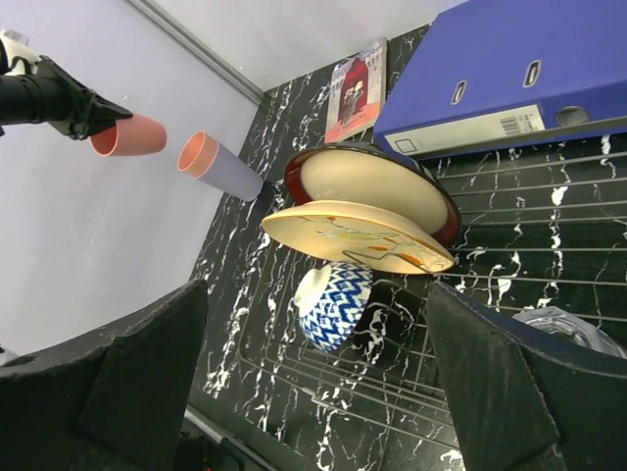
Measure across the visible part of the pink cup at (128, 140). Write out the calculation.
Real size ≈ 5.7 cm
Opposite edges: (126, 118), (130, 155)
Size in pixels = sqrt((130 - 126)^2 + (155 - 118)^2) = 37 px
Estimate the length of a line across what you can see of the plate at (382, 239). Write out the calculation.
Real size ≈ 17.2 cm
Opposite edges: (268, 216), (447, 252)
Size in pixels = sqrt((447 - 268)^2 + (252 - 216)^2) = 183 px
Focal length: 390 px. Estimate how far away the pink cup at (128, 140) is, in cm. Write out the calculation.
Distance = focal length * real size / size in pixels = 390 * 5.7 / 37 = 60.1 cm
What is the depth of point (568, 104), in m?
0.365
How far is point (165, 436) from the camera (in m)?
0.109
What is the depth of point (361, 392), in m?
0.461
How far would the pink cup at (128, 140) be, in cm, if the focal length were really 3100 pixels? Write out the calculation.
Distance = focal length * real size / size in pixels = 3100 * 5.7 / 37 = 477.6 cm
